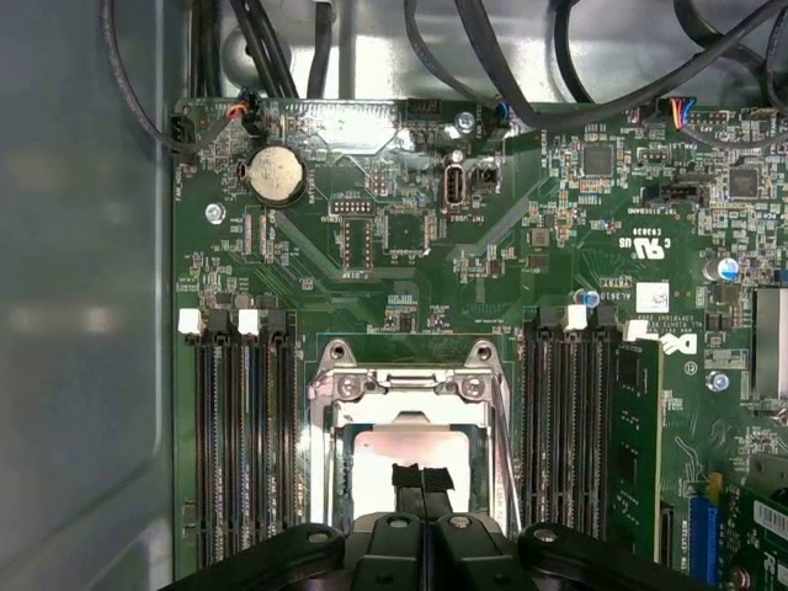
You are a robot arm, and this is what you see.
- To set a sponge in the same half of the image as the white sticker at column 653, row 296, should the robot put it in the left or right half?
A) right B) left
- A)
- Scanning the photo from its right edge to its left, does the centre come before or after the white sticker at column 653, row 296?
A) after B) before
- A)
